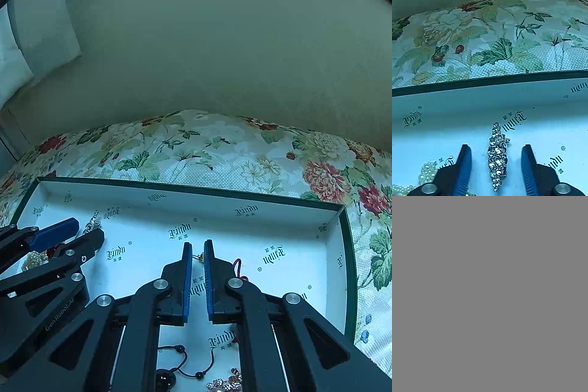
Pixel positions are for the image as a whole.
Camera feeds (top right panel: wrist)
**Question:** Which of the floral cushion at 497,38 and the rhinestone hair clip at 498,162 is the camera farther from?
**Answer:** floral cushion

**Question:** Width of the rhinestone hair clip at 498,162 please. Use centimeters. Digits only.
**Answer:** 1.3

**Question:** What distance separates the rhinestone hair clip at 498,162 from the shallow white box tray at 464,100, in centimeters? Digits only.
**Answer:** 4.6

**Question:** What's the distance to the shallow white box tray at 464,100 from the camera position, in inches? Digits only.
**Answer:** 5.2

